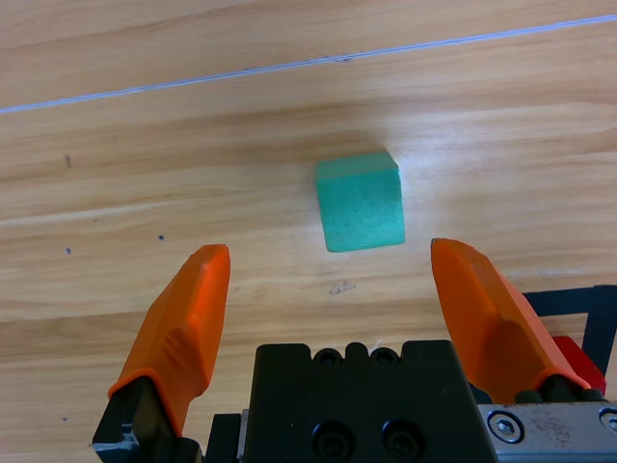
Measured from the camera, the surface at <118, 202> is 9.3 in away.
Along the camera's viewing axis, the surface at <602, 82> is 7.6 in out.
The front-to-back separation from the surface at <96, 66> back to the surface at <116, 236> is 1.6 in.
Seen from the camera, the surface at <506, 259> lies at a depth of 9.3 in.
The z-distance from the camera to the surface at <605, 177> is 8.3 in.
